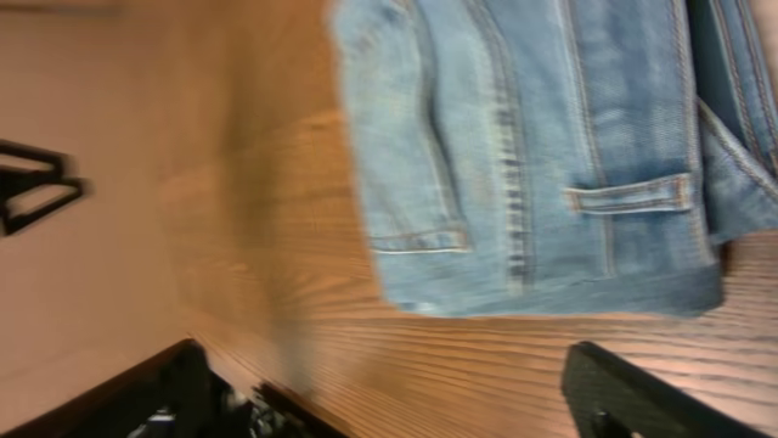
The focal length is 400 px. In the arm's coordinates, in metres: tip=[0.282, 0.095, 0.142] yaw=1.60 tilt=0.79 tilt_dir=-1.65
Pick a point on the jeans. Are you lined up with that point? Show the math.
Jeans: pixel (563, 180)
Going straight down, the gripper lands at: (579, 230)
Offset right in the picture ≈ -0.010 m
Offset up in the picture ≈ 0.021 m
Picture right, in the arm's axes = (cos(yaw), sin(yaw)) = (cos(1.60), sin(1.60)) = (-0.029, 1.000)
Picture up, in the arm's axes = (-sin(yaw), cos(yaw)) = (-1.000, -0.029)
Move = offset right · picture right + offset up · picture up = -0.010 · (-0.029, 1.000) + 0.021 · (-1.000, -0.029) = (-0.021, -0.011) m
Target = tip + move = (0.282, 0.095) + (-0.021, -0.011) = (0.261, 0.084) m
Distance to move = √((-0.021)² + (-0.011)²) = 0.024 m
Lined up (within 0.02 m)? 0.024 ≥ 0.02, so no
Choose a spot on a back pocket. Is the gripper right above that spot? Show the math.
Back pocket: pixel (417, 212)
Going straight down, the gripper lands at: (579, 230)
Offset right in the picture ≈ -0.087 m
Offset up in the picture ≈ -0.011 m (as if seen from straight overhead; perspective puts the point's pixel above the landing spot)
Picture right, in the arm's axes = (cos(yaw), sin(yaw)) = (cos(1.60), sin(1.60)) = (-0.029, 1.000)
Picture up, in the arm's axes = (-sin(yaw), cos(yaw)) = (-1.000, -0.029)
Move = offset right · picture right + offset up · picture up = -0.087 · (-0.029, 1.000) + (-0.011) · (-1.000, -0.029) = (0.014, -0.087) m
Target = tip + move = (0.282, 0.095) + (0.014, -0.087) = (0.296, 0.008) m
Distance to move = √(0.014² + (-0.087)²) = 0.088 m
Lined up (within 0.02 m)? 0.088 ≥ 0.02, so no
